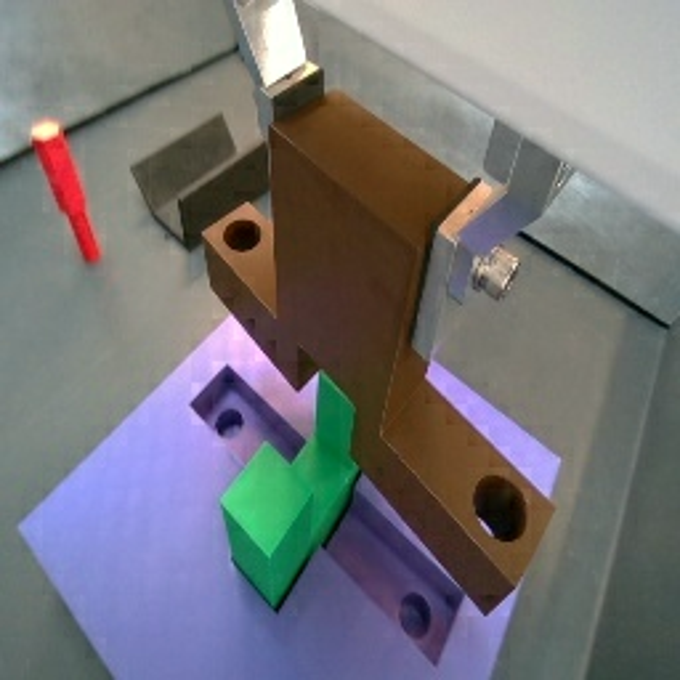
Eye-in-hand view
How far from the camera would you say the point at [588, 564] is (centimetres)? 29.1 centimeters
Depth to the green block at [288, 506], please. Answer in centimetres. 18.3 centimeters
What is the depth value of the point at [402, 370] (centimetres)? 15.2 centimeters
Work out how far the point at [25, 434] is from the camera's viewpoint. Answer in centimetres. 30.8 centimeters
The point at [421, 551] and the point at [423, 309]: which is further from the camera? The point at [421, 551]
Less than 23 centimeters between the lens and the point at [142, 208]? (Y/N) N
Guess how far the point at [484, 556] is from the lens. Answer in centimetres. 14.9 centimeters
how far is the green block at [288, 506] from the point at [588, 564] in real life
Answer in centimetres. 23.6 centimeters
